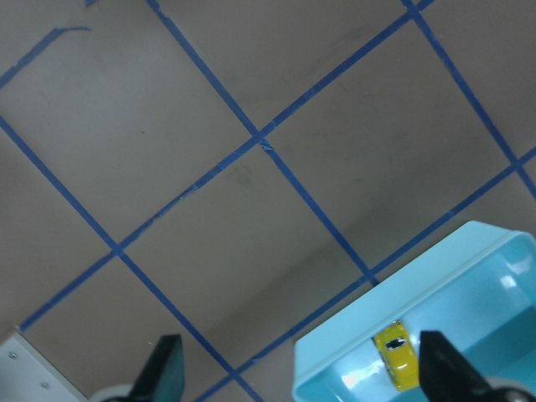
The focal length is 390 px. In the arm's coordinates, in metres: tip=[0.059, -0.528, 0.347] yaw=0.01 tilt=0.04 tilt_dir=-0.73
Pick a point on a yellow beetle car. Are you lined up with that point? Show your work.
Yellow beetle car: pixel (394, 345)
Going straight down, the gripper lands at: (271, 208)
Gap right in the picture: about 0.156 m
Gap up in the picture: about -0.183 m
Picture right, in the arm's axes = (cos(yaw), sin(yaw)) = (cos(0.01), sin(0.01)) = (1.000, 0.010)
Picture up, in the arm's axes = (-sin(yaw), cos(yaw)) = (-0.010, 1.000)
Move = gap right * picture right + gap up * picture up = 0.156 * (1.000, 0.010) + (-0.183) * (-0.010, 1.000) = (0.158, -0.181) m
New position = tip + move = (0.059, -0.528) + (0.158, -0.181) = (0.217, -0.709) m
Length of the move = sqrt(0.158^2 + (-0.181)^2) = 0.240 m
Lined up (within 0.02 m)? 0.240 >= 0.02, so no
